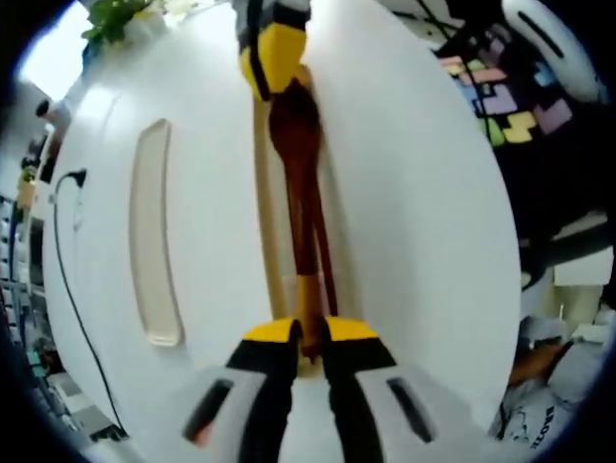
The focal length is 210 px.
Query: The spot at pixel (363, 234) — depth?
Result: about 13.4 cm
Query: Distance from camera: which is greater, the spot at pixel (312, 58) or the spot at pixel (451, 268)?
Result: the spot at pixel (312, 58)
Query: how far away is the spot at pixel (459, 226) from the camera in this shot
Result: about 12.6 cm
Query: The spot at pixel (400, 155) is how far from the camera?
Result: about 13.9 cm
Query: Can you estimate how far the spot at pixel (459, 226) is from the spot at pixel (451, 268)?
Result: about 3.3 cm
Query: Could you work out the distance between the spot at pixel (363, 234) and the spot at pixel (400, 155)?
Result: about 6.9 cm
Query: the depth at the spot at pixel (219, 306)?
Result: about 13.7 cm
